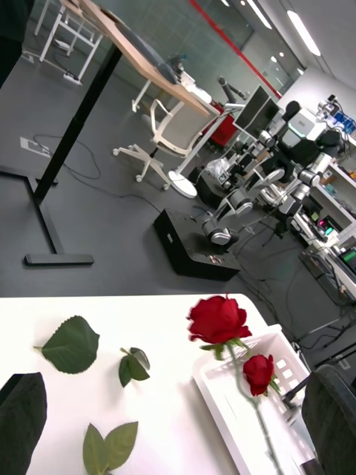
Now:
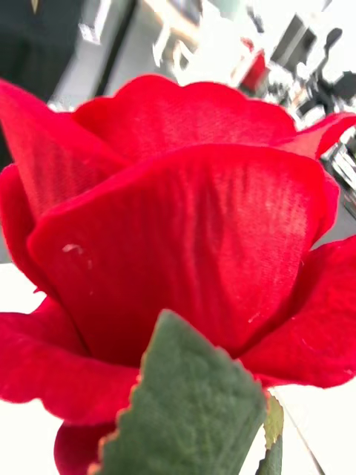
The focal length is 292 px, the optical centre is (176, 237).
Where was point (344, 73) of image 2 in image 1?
[301, 138]
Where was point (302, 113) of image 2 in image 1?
[264, 170]
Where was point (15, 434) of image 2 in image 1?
out of view
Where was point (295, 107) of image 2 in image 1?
[258, 164]
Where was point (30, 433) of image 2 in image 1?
out of view
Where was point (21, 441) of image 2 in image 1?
out of view
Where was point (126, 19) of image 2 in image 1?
[106, 68]
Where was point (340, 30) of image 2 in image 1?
[297, 104]
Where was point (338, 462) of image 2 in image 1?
out of view
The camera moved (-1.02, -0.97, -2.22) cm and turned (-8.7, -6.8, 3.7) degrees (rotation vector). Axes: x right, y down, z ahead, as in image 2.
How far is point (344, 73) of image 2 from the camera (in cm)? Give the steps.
In image 1: (301, 138)
Lens distortion: small
Corrected for the turn = (301, 138) rotated by (8.7, 6.8, -3.7) degrees = (346, 67)
Disparity in y = 67 - 73 = -6 px, too small to triangulate
Depth by eye: about 183.0 cm
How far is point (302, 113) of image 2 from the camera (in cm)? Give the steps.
In image 1: (264, 170)
Lens distortion: small
Corrected for the turn = (264, 170) rotated by (8.7, 6.8, -3.7) degrees = (303, 110)
Disparity in y = 110 - 113 = -3 px, too small to triangulate
Depth by eye: about 211.6 cm
